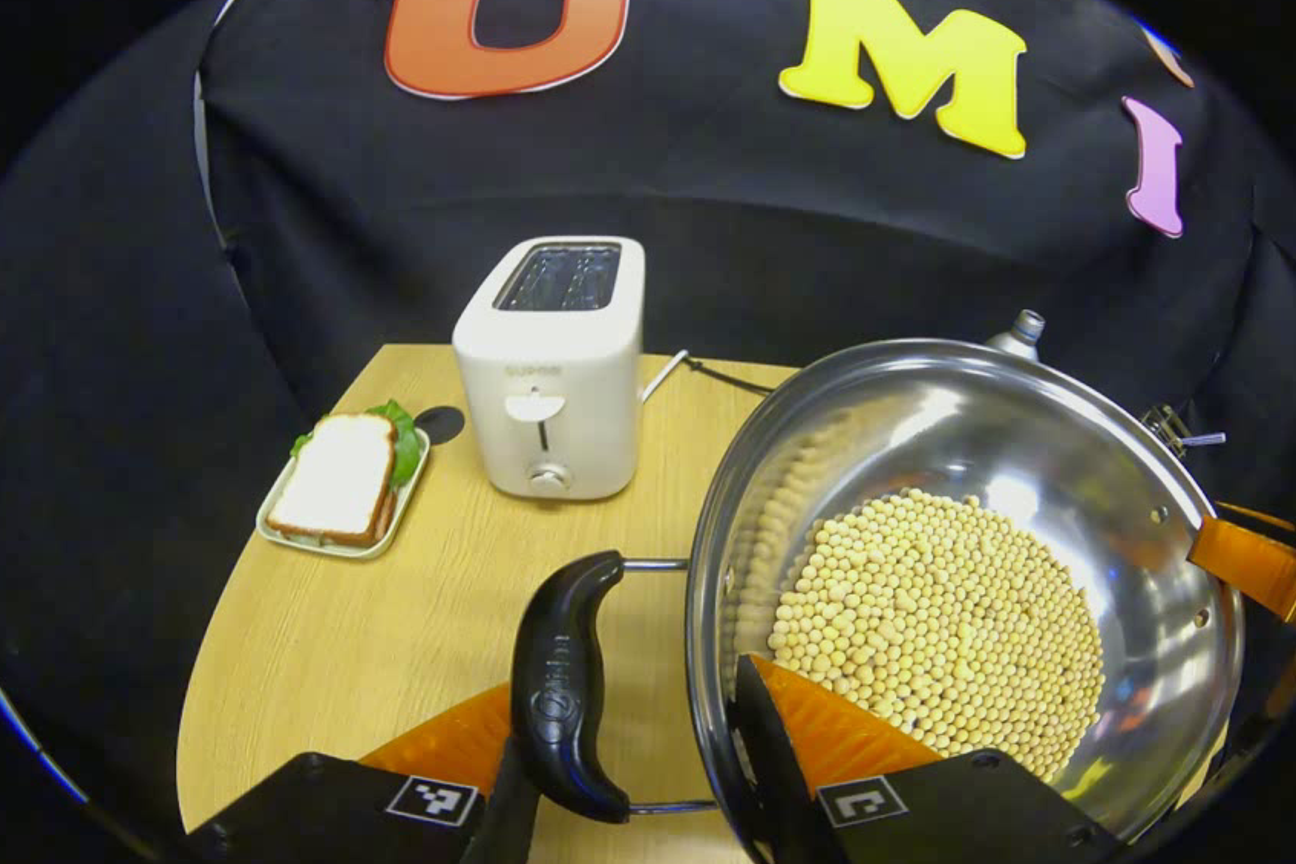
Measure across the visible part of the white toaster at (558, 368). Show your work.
Actual size ≈ 11.2 cm
Opposite edges: (458, 367), (639, 369)
Apparent size = √((639 − 458)² + (369 − 367)²) = 181 px
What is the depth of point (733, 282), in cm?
55.0
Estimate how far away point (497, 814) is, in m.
0.07
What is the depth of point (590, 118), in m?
0.38
